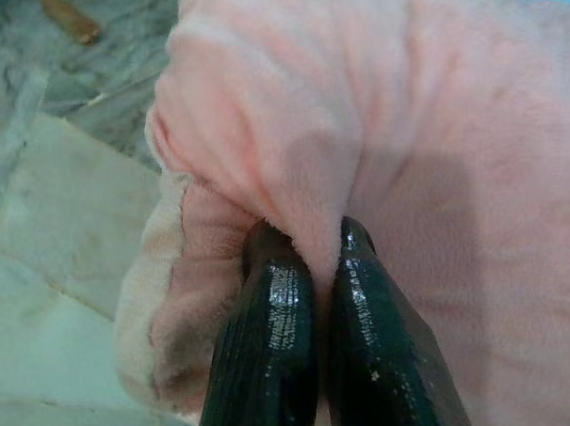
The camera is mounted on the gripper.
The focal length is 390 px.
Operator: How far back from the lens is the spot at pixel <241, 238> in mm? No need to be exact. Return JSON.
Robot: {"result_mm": 92}
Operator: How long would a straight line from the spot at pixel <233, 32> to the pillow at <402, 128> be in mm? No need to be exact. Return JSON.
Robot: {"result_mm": 54}
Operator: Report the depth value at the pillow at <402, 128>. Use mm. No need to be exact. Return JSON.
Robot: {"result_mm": 112}
